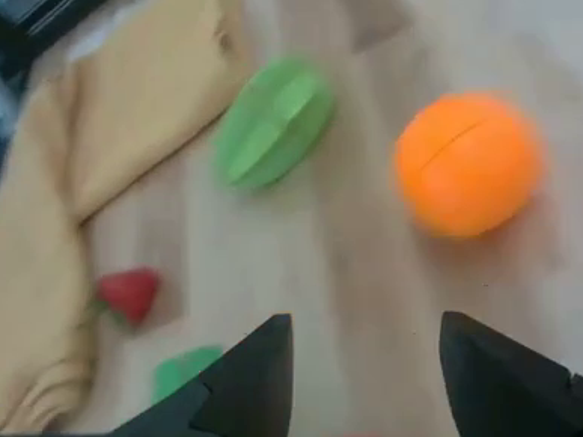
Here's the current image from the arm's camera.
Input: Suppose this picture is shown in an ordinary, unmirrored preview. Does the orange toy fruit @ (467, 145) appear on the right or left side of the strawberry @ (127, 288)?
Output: right
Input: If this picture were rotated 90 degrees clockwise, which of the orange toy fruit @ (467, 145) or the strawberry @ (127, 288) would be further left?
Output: the strawberry
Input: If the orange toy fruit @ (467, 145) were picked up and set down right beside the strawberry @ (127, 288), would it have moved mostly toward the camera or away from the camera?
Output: away from the camera
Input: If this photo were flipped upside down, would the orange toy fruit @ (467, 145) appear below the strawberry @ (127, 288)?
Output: yes
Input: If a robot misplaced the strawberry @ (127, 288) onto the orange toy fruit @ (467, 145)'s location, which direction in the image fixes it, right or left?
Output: left
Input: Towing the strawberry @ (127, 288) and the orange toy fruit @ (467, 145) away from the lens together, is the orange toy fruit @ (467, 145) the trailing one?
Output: yes
